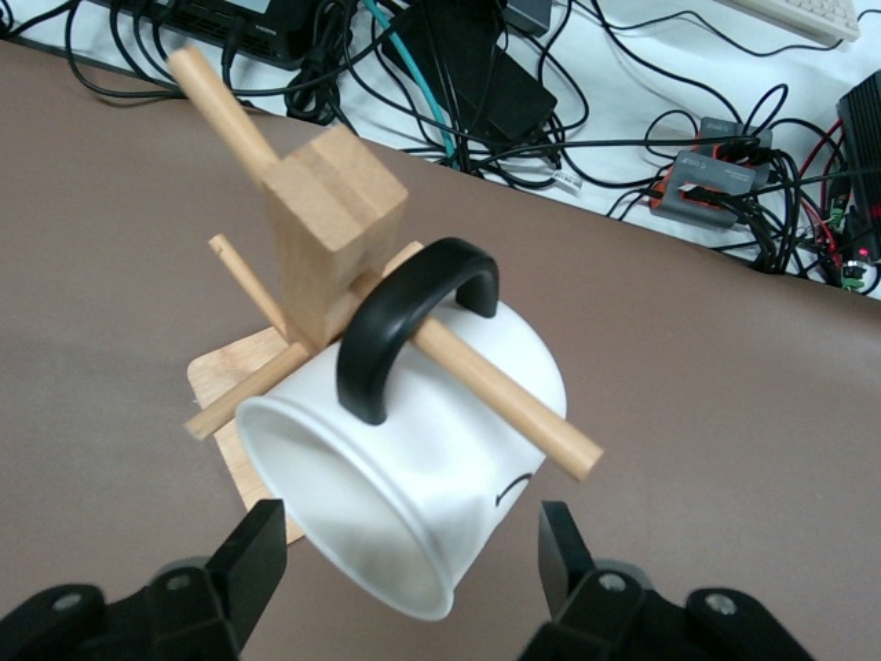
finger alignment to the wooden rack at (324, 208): 1 inch to the left, 4 inches up.
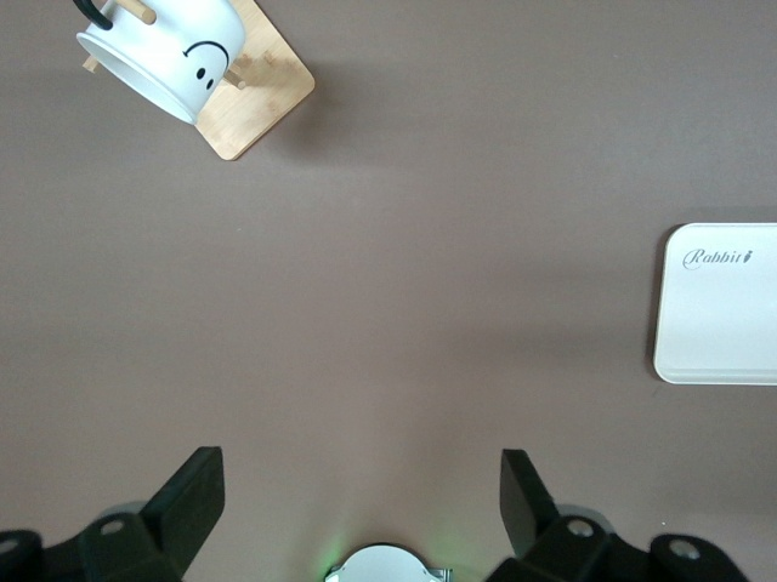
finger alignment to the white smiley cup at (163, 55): 6 inches to the left, 9 inches up.
